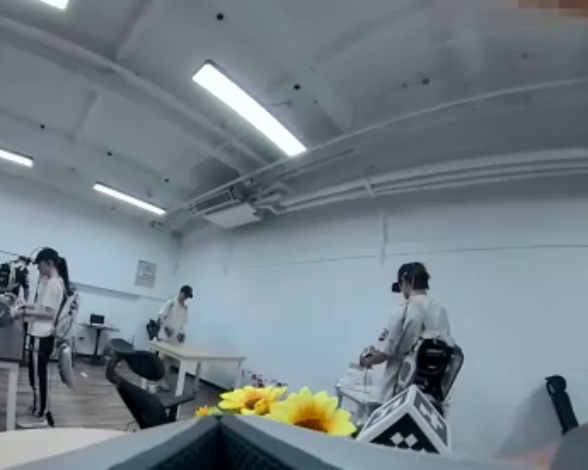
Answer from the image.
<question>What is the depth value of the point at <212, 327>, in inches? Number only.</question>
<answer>171.6</answer>
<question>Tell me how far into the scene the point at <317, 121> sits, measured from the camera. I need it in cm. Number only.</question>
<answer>347.3</answer>
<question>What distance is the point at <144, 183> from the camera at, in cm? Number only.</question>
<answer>422.0</answer>
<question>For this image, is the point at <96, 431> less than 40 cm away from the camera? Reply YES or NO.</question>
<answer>NO</answer>
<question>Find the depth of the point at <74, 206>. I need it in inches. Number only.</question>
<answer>154.9</answer>
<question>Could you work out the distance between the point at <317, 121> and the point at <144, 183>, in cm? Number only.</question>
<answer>312.4</answer>
